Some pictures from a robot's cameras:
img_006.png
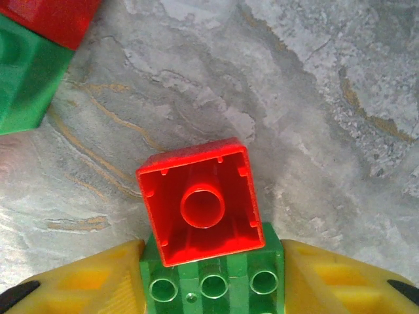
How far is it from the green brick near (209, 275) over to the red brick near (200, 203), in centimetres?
2.4 cm

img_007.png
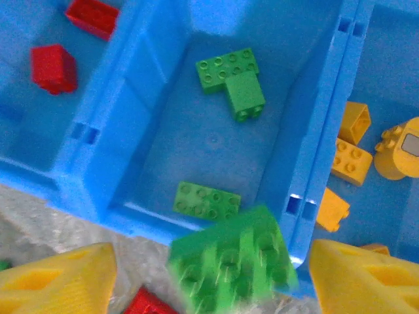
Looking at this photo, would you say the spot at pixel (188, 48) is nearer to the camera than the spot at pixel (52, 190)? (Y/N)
N

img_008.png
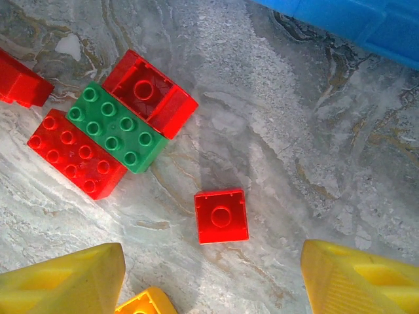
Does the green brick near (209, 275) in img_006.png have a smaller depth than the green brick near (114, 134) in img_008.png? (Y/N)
Y

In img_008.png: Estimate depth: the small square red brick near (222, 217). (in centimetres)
16.3 cm

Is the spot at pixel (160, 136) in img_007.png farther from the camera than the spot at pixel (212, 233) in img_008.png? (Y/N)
Y

